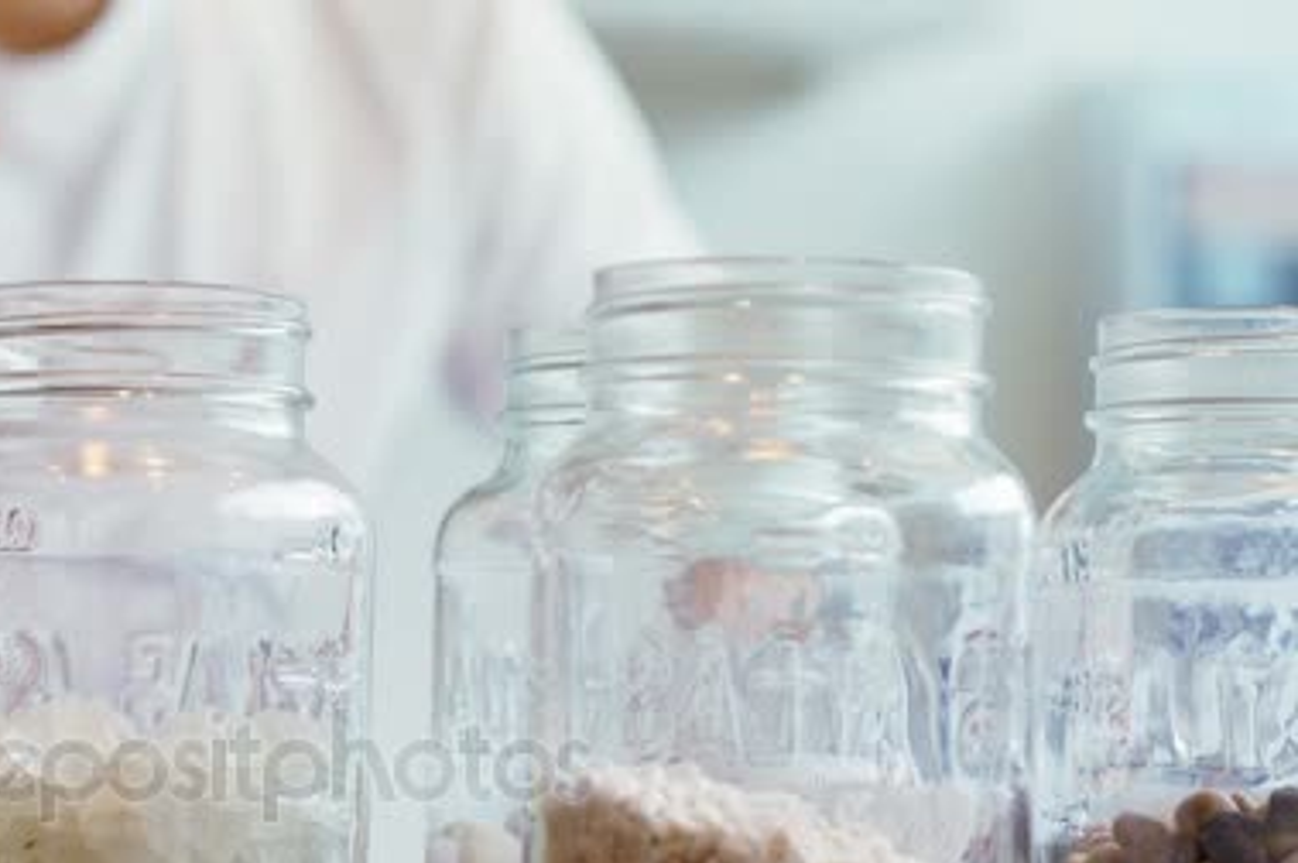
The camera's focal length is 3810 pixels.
The jar rim near <782, 282> length?
A: 0.172 m
B: 0.086 m
C: 0.689 m
D: 0.344 m
-> B
i need the depth for the jar rim near <782, 282>
A: 3.068 m
B: 1.604 m
C: 0.838 m
-> C
